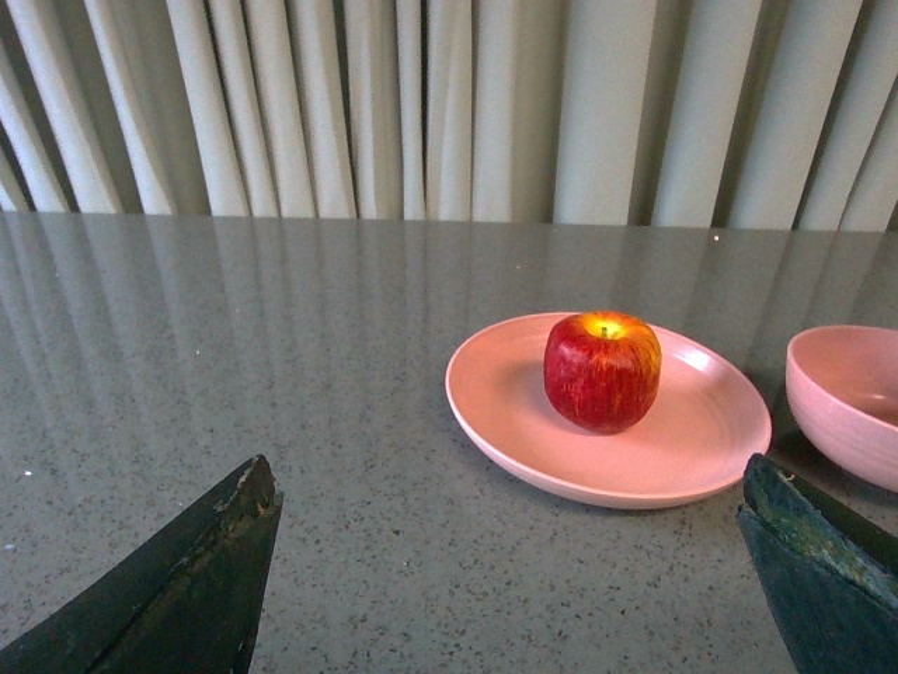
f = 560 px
> If you were moving the bowl @ (839, 365) instead, would you move it right or left, as the camera sees it, to put it dead centre?
left
> In photo terms, if a rope tied to the plate @ (691, 448) is pulled leftwards, does the plate @ (691, 448) move away from the centre or toward the centre?
toward the centre
> A hand reaching in from which edge of the photo is more likely to knock the plate @ (691, 448), left or right?
right
